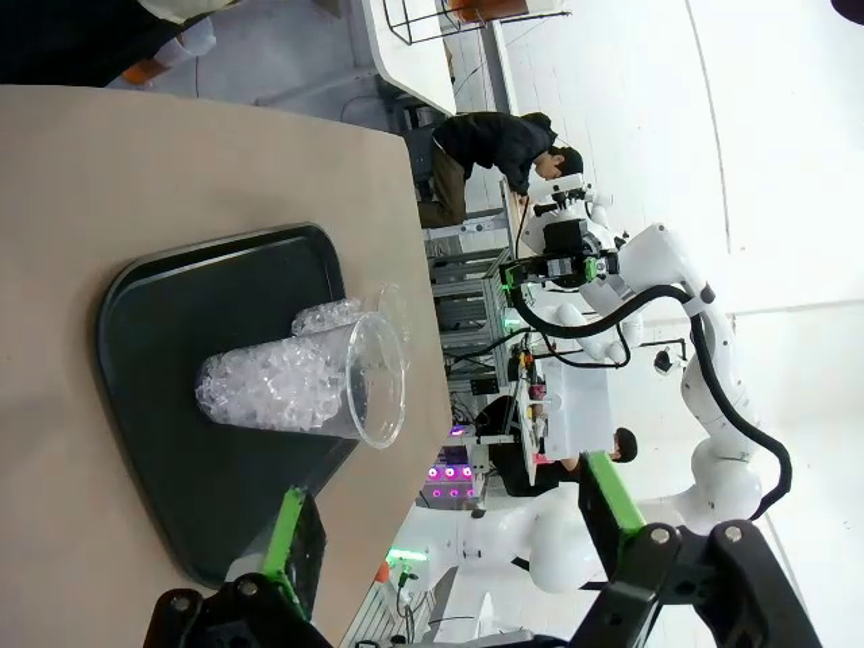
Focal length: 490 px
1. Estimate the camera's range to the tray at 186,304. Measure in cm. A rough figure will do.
Roughly 34 cm from the viewpoint.
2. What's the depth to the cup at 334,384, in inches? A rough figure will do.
About 12 in from the camera.
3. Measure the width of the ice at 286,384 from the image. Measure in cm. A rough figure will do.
My estimate is 6 cm.
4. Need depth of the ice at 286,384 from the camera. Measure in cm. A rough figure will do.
Somewhere near 31 cm.
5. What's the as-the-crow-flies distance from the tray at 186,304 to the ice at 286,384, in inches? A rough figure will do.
Around 5 in, point to point.
